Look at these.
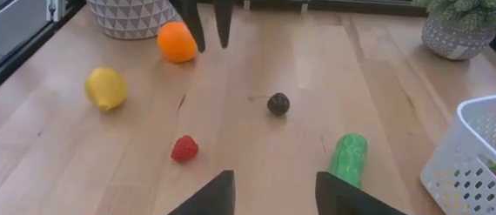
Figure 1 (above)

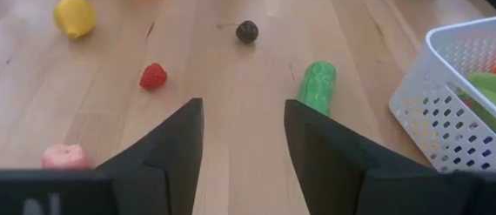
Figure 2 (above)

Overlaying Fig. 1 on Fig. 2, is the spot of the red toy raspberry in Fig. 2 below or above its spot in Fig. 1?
above
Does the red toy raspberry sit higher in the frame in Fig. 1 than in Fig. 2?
no
